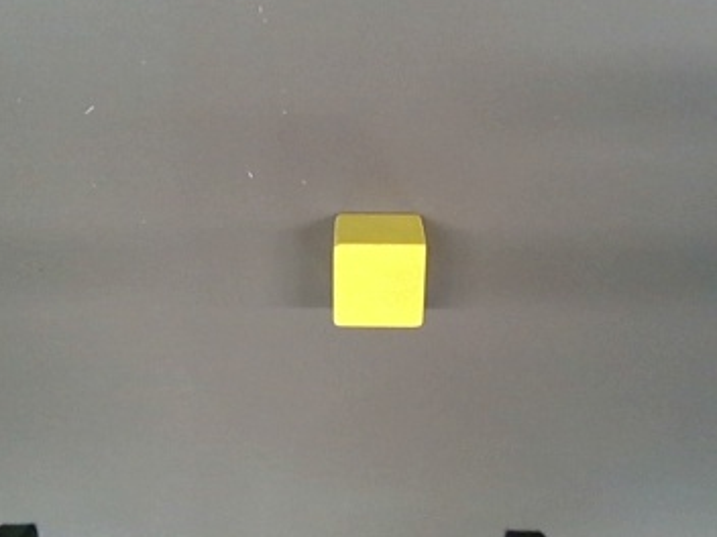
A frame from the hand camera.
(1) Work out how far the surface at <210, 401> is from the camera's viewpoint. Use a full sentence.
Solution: Seen from the camera, the surface at <210, 401> lies at a depth of 51.1 cm.
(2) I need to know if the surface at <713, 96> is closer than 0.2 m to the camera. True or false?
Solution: false
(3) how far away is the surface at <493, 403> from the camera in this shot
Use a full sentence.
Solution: The camera sees the surface at <493, 403> at a depth of 51.1 cm.
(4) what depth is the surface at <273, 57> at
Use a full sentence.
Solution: The distance from the camera to the surface at <273, 57> is 42.3 cm.
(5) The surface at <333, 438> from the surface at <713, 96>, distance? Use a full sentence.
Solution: A string stretched from the surface at <333, 438> to the surface at <713, 96> would measure 30.8 cm.
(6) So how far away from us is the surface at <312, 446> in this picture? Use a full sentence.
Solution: In this image, the depth of the surface at <312, 446> is roughly 52.5 cm.
